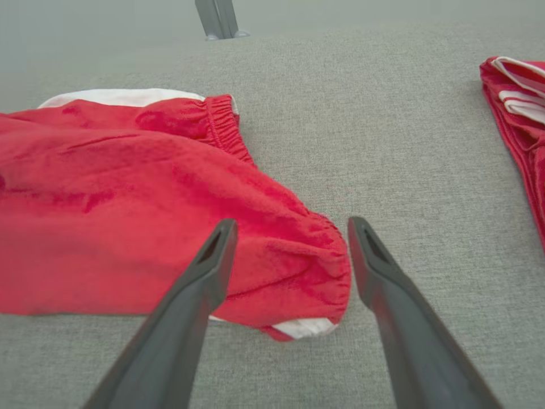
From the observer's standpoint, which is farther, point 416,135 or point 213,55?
point 213,55

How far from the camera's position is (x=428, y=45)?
0.931ft

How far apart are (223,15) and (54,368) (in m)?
0.650

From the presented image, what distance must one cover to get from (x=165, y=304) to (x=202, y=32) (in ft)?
2.258

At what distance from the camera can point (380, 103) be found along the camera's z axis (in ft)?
0.781

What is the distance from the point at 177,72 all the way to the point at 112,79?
0.079 meters

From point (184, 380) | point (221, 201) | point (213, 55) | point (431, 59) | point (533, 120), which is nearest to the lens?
point (184, 380)

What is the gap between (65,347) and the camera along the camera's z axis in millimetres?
168

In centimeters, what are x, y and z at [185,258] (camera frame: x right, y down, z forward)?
(-4.5, 2.8, 14.7)

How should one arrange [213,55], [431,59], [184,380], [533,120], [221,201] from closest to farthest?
1. [184,380]
2. [221,201]
3. [533,120]
4. [431,59]
5. [213,55]

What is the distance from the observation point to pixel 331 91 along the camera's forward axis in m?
0.254

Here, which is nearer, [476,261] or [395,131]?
[476,261]

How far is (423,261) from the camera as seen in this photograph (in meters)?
0.164

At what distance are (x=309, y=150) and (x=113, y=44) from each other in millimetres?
664

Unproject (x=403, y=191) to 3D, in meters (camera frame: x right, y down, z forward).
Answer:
(0.090, -0.009, 0.189)

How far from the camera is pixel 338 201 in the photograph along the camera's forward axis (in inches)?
7.49

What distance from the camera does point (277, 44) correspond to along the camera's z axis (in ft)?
1.059

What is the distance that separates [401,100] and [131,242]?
0.233m

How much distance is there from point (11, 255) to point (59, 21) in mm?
684

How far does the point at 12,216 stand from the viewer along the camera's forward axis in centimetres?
16.8

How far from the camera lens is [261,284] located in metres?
0.139

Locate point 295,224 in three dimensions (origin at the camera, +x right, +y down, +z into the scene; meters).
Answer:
(0.012, 0.010, 0.145)
